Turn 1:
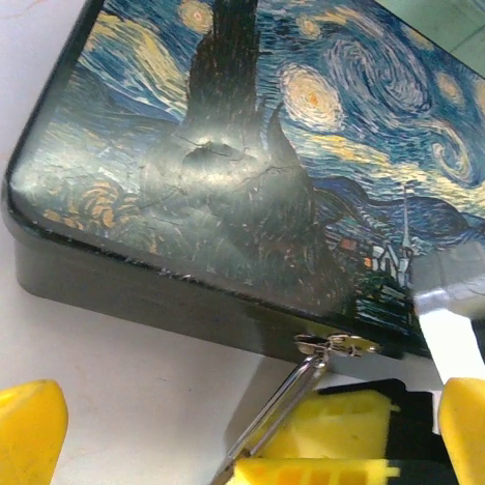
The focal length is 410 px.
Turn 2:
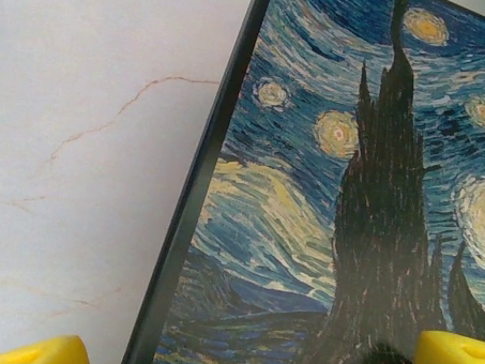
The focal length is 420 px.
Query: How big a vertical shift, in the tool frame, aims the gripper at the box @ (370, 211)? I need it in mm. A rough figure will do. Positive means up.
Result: +22
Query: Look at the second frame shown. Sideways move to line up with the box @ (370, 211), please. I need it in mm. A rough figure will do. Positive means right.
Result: +32
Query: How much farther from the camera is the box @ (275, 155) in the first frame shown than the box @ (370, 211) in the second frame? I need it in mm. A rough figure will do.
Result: 39
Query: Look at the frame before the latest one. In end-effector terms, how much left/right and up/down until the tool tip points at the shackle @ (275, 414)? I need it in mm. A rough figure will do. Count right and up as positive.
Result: +12, -70
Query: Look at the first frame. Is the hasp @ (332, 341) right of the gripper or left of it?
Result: right
